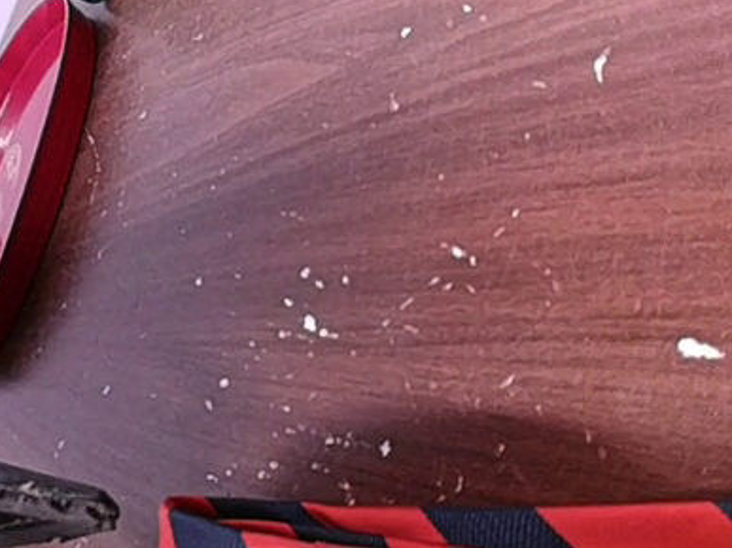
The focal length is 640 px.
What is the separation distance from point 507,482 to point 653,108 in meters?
0.086

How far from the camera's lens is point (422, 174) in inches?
6.51

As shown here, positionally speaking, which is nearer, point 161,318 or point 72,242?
point 161,318

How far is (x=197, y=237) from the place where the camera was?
0.228 m

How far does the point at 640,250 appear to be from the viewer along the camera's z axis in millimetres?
122

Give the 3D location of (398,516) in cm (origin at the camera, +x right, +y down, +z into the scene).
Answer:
(0.7, 5.0, 12.5)

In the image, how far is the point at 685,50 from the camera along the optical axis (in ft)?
0.408

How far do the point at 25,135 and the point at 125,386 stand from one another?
0.320m

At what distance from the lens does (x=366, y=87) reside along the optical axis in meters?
0.189

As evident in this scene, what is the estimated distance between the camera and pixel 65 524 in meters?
0.137

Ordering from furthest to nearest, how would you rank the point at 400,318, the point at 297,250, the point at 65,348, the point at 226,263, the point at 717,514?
the point at 65,348
the point at 226,263
the point at 297,250
the point at 400,318
the point at 717,514

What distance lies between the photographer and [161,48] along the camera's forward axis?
30.0 centimetres

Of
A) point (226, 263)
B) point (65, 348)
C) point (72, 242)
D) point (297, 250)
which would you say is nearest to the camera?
point (297, 250)

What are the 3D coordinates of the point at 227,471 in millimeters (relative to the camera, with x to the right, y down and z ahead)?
(-42, 60, 186)

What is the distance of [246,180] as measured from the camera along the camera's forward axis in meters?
0.217

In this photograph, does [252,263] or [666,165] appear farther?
[252,263]

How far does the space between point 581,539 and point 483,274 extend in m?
0.064

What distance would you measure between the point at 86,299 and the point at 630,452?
252mm

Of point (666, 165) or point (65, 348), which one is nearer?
point (666, 165)

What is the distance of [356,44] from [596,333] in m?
0.124

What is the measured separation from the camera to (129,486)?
0.222 metres

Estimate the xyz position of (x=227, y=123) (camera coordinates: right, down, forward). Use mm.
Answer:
(-52, -57, 236)

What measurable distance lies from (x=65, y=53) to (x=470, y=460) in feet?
1.097
